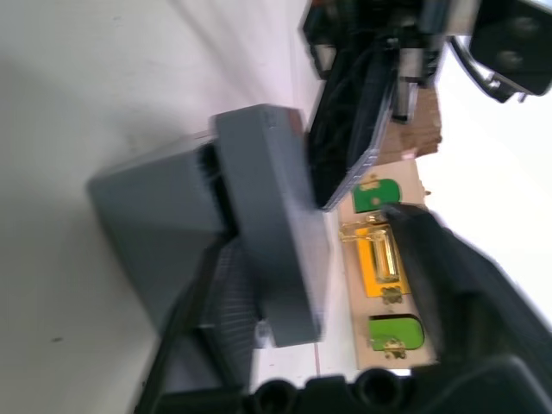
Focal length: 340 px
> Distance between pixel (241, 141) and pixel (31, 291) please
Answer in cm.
6.3
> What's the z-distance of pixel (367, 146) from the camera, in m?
0.122
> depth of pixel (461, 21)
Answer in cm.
13.3
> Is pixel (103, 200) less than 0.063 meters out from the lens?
no
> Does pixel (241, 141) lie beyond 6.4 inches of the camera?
no
